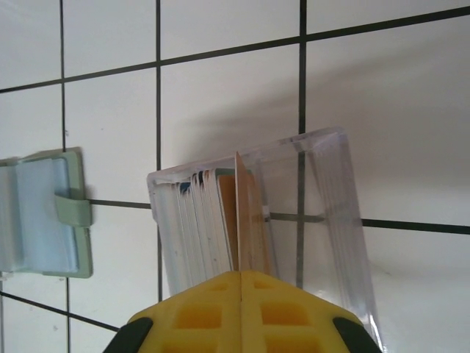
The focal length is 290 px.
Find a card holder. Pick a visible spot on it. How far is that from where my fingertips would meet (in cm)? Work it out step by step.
Where the fingertips would meet: pixel (241, 286), depth ≈ 9.3 cm
Card holder: pixel (45, 207), depth ≈ 24.4 cm
Forward = object depth − fingertip depth = 24.4 − 9.3 = 15.1 cm
Right of the fingertips ≈ -16.3 cm
Down from the fingertips ≈ -1.1 cm
Total distance = √(forward² + right² + down²) = √(15.1² + (-16.3)² + (-1.1)²) = 22.2 cm
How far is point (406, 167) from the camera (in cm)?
14.3
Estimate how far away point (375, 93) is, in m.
0.147
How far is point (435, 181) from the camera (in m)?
0.138
